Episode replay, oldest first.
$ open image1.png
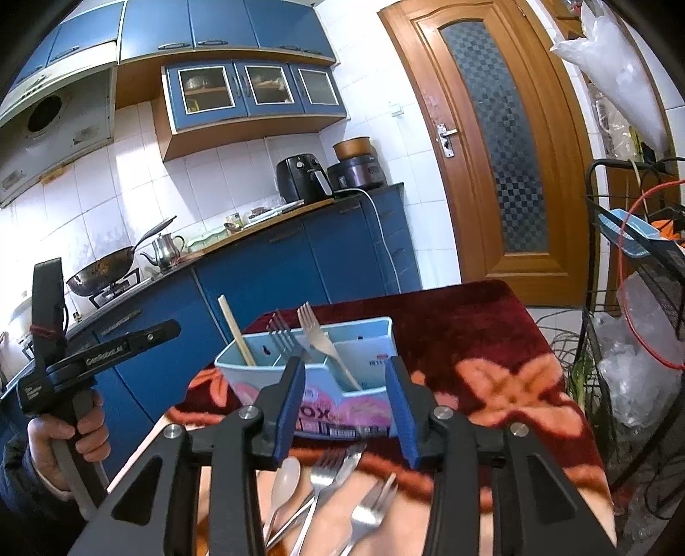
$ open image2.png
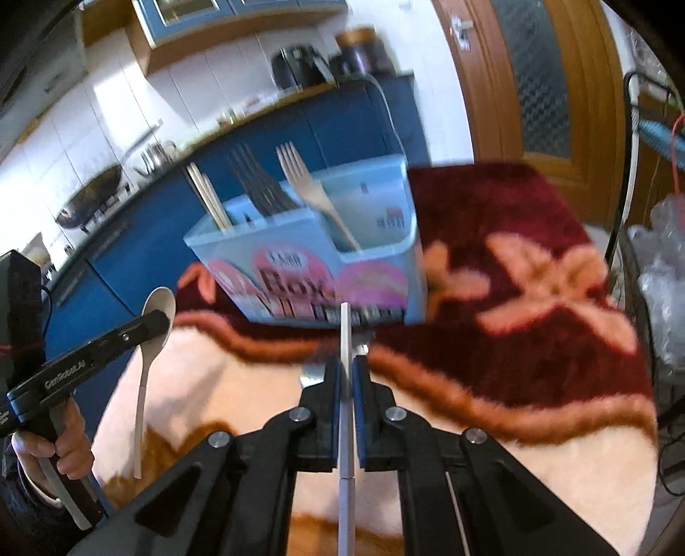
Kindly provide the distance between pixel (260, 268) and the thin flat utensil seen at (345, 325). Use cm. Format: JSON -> {"answer_cm": 8.7}
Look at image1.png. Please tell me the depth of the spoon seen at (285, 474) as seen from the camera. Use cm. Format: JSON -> {"answer_cm": 20.8}
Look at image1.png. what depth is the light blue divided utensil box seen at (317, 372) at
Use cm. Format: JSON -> {"answer_cm": 21.0}
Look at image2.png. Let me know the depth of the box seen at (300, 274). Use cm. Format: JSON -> {"answer_cm": 18.3}
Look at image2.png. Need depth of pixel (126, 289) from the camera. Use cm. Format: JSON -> {"answer_cm": 56.8}
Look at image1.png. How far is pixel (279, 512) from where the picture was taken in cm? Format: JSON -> {"answer_cm": 17.5}
